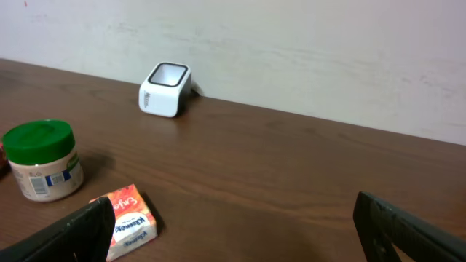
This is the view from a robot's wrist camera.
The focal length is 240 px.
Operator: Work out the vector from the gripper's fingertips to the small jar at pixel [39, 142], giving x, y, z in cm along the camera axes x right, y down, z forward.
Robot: -20.9, -2.1, 16.1
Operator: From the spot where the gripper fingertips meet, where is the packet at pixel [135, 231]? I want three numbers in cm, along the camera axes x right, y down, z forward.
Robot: -9.7, 6.8, 14.2
